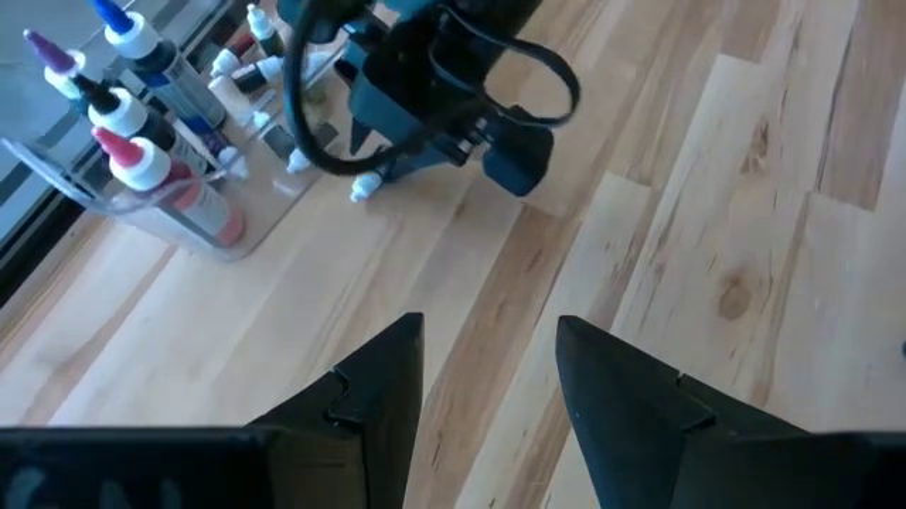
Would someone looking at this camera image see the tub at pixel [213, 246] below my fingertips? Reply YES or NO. NO.
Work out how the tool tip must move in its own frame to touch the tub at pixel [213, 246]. Left: 18.9 centimetres / down: 5.1 centimetres / forward: 22.0 centimetres.
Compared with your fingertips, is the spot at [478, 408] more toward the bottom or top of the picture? Bottom.
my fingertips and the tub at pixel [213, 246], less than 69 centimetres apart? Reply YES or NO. YES.
